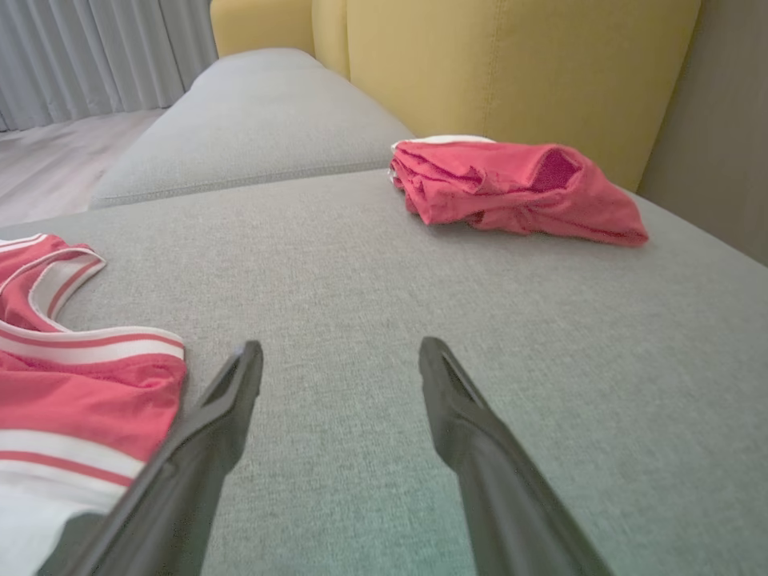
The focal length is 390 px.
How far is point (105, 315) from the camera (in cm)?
23.5
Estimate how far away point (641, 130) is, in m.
0.563
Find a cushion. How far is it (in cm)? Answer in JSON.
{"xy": [272, 121], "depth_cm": 68.5}
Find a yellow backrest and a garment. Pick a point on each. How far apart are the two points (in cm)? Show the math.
Yellow backrest: pixel (514, 70), depth ≈ 50.4 cm
Garment: pixel (521, 189), depth ≈ 25.8 cm
Offset across the image ≈ 26.2 cm
Depth offset = 50.4 - 25.8 = 24.6 cm
Straight-line distance = √(offset across the image² + depth offset²) = √(26.2² + 24.6²) = 35.9 cm
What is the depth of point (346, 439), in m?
0.168
